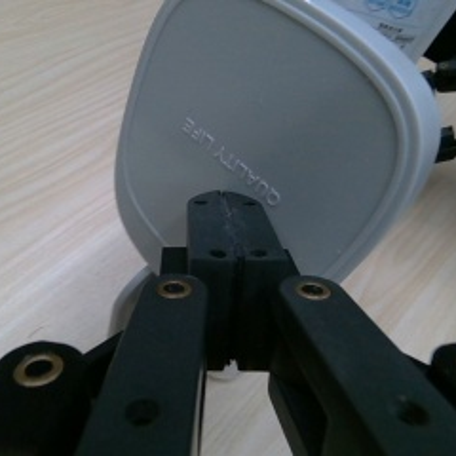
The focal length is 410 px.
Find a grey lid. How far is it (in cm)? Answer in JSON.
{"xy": [282, 114], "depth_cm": 10.7}
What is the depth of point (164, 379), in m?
0.057
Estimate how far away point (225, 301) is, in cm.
8.6
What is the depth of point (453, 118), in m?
0.398
